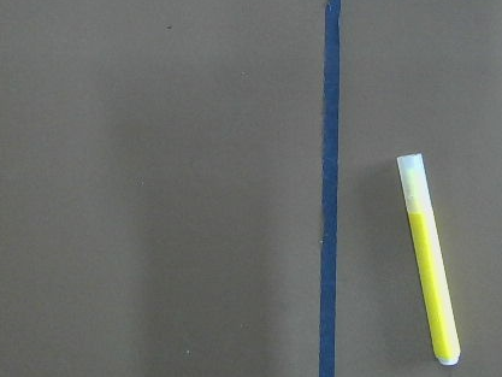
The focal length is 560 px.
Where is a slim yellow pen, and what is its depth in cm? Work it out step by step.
Pixel: (408, 164)
Edges: (409, 156), (449, 364)
Size in the image = √((449 - 409)² + (364 - 156)²) = 212 px
Actual size ≈ 13.0 cm
Distance from the camera = focal length × actual size / size in the image = 560 × 13.0 / 212 = 34.3 cm
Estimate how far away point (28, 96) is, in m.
0.38
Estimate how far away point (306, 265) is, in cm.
36.4
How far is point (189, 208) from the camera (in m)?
0.37
